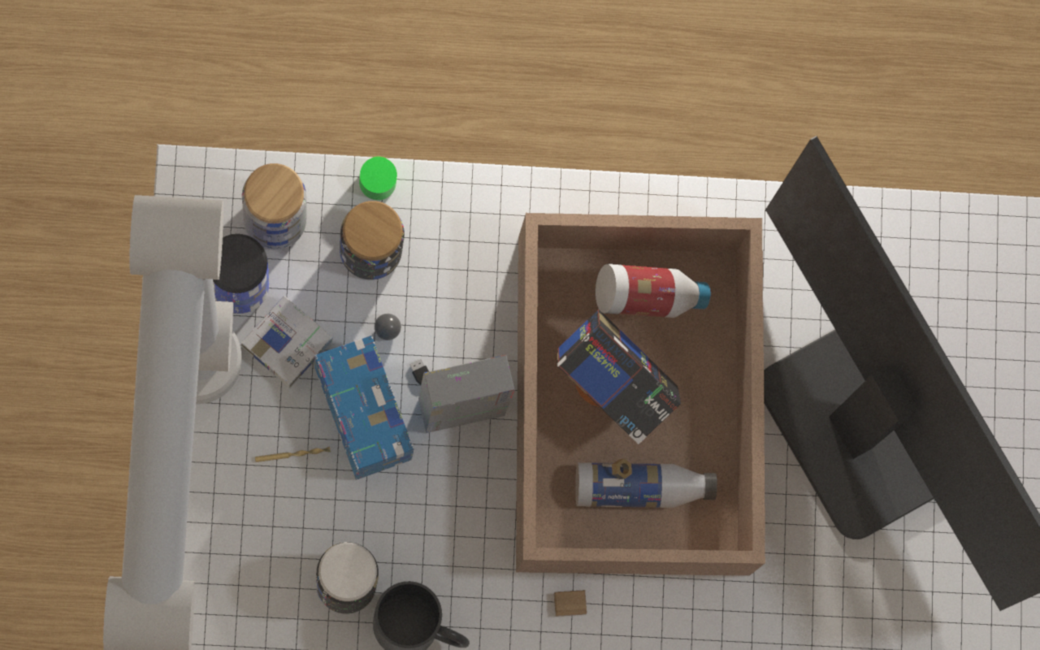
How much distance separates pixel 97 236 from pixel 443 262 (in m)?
1.023

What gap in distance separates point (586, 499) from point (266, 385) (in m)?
0.378

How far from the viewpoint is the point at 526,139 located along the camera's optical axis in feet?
14.587

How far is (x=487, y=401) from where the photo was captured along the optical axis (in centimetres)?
333.1

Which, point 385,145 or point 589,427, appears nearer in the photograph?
point 589,427

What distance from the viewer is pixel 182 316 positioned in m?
2.880

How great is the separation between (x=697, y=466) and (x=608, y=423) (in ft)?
0.360

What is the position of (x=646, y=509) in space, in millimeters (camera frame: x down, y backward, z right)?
(205, -3451, 140)

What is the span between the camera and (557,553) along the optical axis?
331.7cm

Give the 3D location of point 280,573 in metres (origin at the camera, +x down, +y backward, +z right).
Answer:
(0.273, -3.413, -0.263)

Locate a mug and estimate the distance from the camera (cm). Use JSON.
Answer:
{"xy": [412, 619], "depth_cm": 340.9}

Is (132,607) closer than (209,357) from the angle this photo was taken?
Yes

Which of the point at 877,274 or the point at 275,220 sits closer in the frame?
the point at 877,274

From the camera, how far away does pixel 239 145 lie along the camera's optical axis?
441.6cm

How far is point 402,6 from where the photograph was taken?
4471 mm

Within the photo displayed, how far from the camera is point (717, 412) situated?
3477 mm

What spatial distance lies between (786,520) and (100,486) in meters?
1.222

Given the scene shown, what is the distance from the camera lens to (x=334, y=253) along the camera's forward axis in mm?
3485
